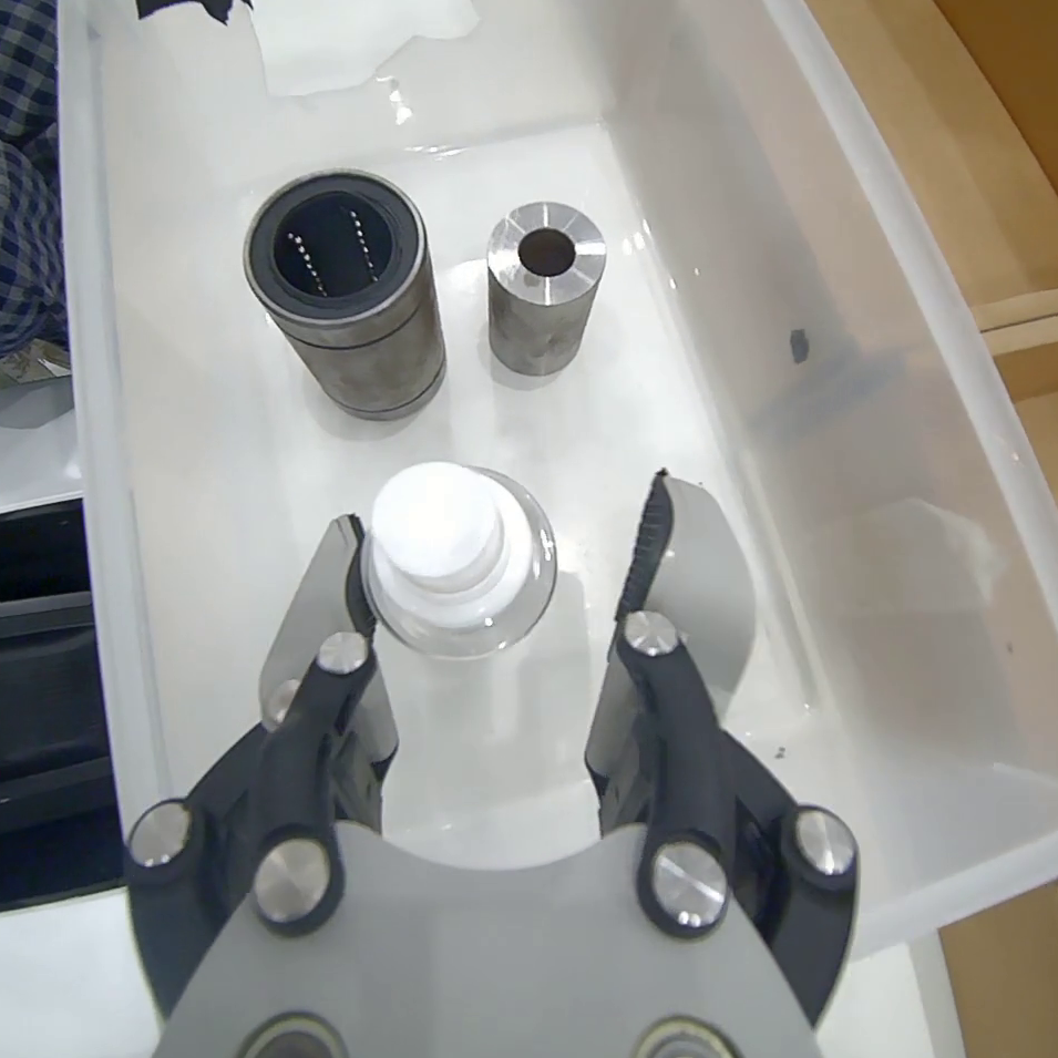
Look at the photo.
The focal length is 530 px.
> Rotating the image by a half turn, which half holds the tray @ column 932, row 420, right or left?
left
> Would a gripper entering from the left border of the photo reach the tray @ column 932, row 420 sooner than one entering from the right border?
no
